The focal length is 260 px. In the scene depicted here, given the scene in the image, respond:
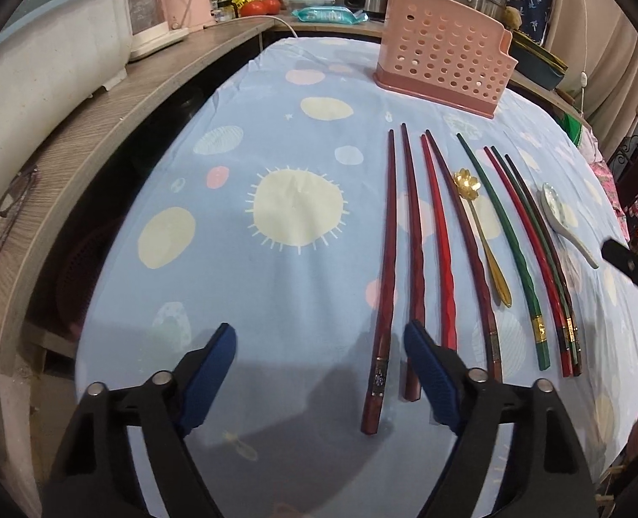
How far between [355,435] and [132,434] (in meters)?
0.123

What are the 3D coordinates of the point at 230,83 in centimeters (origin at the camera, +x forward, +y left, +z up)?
(26.2, 11.3, 22.3)

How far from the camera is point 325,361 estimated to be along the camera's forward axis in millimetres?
122

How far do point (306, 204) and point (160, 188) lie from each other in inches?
4.69

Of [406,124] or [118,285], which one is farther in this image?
[406,124]

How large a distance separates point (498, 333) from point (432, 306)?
5.3cm

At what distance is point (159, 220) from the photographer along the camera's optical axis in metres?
0.159

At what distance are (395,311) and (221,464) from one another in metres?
0.124

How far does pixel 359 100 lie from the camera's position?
0.799ft

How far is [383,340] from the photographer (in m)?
0.128

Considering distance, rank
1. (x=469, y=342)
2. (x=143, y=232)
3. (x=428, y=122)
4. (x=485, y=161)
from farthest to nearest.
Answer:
(x=428, y=122) > (x=485, y=161) > (x=143, y=232) > (x=469, y=342)

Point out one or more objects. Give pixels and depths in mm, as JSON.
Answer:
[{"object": "gold flower-bowl spoon", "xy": [481, 232], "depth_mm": 168}, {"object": "lone green chopstick", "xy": [516, 249], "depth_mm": 158}]

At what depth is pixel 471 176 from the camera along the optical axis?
198mm

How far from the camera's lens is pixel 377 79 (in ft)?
0.905

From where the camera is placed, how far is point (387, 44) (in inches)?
8.86

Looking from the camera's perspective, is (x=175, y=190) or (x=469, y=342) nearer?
(x=469, y=342)

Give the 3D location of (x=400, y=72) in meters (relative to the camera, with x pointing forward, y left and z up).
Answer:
(0.245, -0.100, 0.226)

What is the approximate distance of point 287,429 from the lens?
4.11 inches
